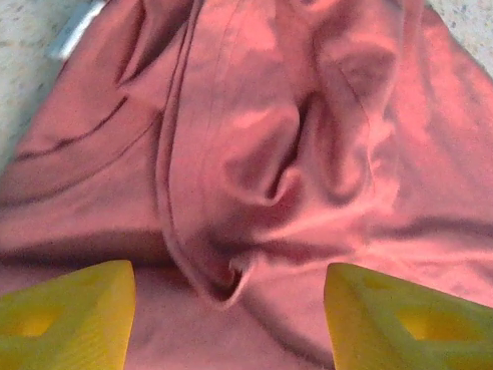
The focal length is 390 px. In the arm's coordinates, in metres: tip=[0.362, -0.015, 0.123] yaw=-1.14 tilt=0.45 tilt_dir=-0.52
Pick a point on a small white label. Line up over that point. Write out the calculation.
Small white label: at (76, 29)
Spot straight below the gripper: (151, 169)
Gap right in the picture ~ -0.029 m
Gap up in the picture ~ 0.063 m
Picture right, in the arm's axes = (cos(yaw), sin(yaw)) = (cos(-1.14), sin(-1.14)) = (0.418, -0.909)
Picture up, in the arm's axes = (-sin(yaw), cos(yaw)) = (0.909, 0.418)
Move = gap right * picture right + gap up * picture up = -0.029 * (0.418, -0.909) + 0.063 * (0.909, 0.418) = (0.045, 0.053) m
New position = tip + move = (0.362, -0.015) + (0.045, 0.053) = (0.407, 0.038) m
Distance to move = sqrt(0.045**2 + 0.053**2) = 0.070 m
Lined up before the move (within 0.02 m)? 0.070 >= 0.02, so no
